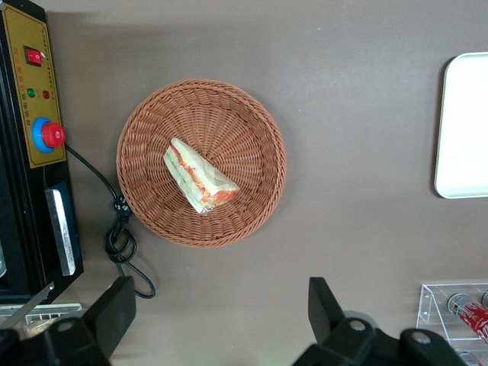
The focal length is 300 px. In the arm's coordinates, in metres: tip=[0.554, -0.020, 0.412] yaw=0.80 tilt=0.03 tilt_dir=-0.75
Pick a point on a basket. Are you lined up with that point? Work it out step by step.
Basket: pixel (210, 114)
Spot straight below the gripper: (238, 173)
Offset right in the image ≈ -0.047 m
Offset up in the image ≈ 0.108 m
Image right, in the arm's axes = (cos(yaw), sin(yaw)) = (cos(0.80), sin(0.80)) = (0.697, 0.717)
Image up, in the arm's axes = (-sin(yaw), cos(yaw)) = (-0.717, 0.697)
Move = offset right * image right + offset up * image up = -0.047 * (0.697, 0.717) + 0.108 * (-0.717, 0.697) = (-0.110, 0.042) m
Target = tip + move = (0.554, -0.020) + (-0.110, 0.042) = (0.444, 0.022) m
Length of the move = sqrt((-0.110)^2 + 0.042^2) = 0.118 m
Lined up (within 0.02 m)? 0.118 >= 0.02, so no
